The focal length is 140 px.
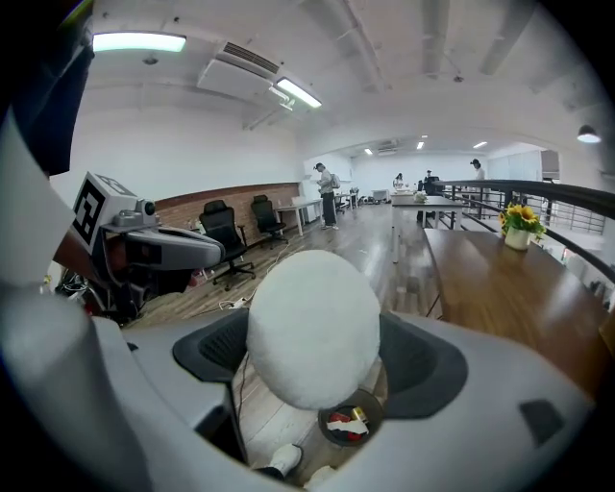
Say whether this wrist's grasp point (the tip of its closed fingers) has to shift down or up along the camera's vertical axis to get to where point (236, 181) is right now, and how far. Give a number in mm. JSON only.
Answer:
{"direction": "up", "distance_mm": 1299}

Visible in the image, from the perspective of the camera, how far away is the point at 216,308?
1324mm

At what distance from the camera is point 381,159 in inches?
209.83

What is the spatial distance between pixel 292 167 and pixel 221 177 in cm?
221.9

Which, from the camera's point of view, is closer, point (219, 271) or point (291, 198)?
point (219, 271)

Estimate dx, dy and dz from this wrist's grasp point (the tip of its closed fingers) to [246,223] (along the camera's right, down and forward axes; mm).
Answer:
(-1453, -438, 2947)

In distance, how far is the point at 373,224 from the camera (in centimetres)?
363.3

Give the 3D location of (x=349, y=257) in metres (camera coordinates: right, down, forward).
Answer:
(0.566, 0.248, 2.107)

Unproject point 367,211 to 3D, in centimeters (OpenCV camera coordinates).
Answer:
(229.3, -117.5, 561.3)

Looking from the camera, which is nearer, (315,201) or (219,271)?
(219,271)

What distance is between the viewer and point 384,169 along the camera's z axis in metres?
5.44

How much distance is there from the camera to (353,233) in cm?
319.3

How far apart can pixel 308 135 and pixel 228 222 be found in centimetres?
362.1

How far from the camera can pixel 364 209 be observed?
20.054 feet

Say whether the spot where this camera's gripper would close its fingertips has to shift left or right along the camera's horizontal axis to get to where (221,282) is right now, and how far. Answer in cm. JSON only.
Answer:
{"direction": "left", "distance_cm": 130.4}

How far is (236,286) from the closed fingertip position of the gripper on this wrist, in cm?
197.0

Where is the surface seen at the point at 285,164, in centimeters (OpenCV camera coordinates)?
(-73.2, -216.2, 379.5)

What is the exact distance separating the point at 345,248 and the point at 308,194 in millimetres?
2791

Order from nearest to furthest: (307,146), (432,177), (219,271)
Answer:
(219,271)
(432,177)
(307,146)

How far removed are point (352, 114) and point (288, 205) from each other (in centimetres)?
302.4

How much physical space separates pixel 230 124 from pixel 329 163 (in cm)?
372.6

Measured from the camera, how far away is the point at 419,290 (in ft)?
3.78

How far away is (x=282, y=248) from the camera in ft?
9.47

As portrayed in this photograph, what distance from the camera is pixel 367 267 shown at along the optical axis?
1740 millimetres

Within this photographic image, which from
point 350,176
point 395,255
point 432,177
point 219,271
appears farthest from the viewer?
point 350,176

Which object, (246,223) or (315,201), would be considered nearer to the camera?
(246,223)

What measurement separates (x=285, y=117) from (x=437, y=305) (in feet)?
15.22
